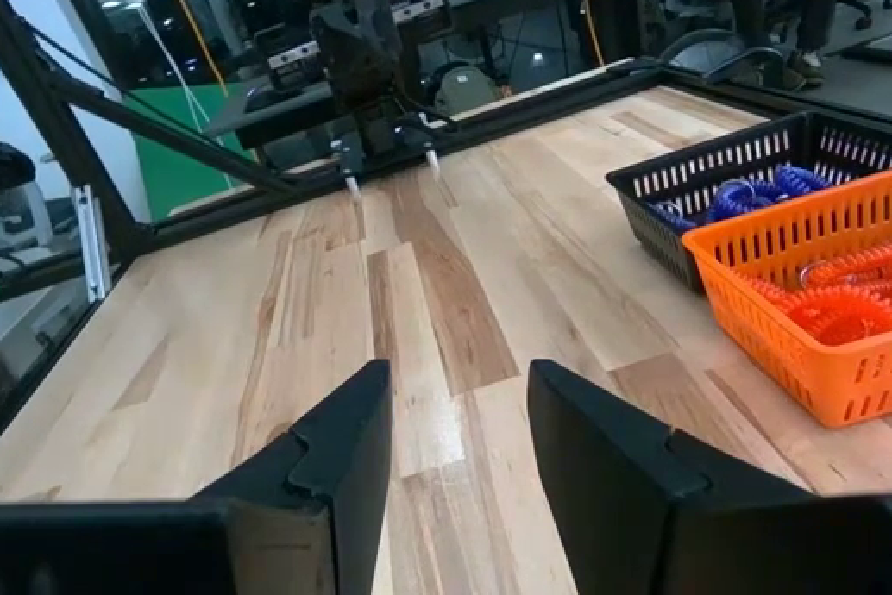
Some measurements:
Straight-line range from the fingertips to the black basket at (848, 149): 0.390 metres.
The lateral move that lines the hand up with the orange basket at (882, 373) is 0.172 metres to the right.
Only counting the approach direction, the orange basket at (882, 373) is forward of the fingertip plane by 0.097 metres.
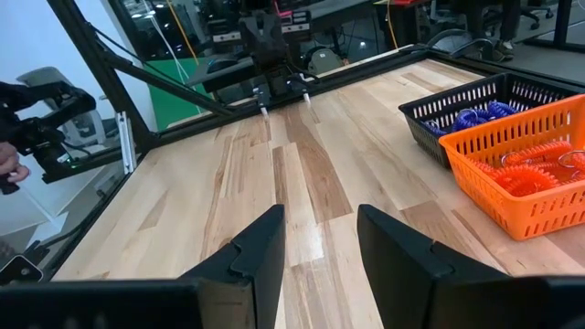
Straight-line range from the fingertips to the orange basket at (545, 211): 0.204 metres.
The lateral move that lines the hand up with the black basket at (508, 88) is 0.268 metres to the right.
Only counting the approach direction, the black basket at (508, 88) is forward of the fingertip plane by 0.306 metres.
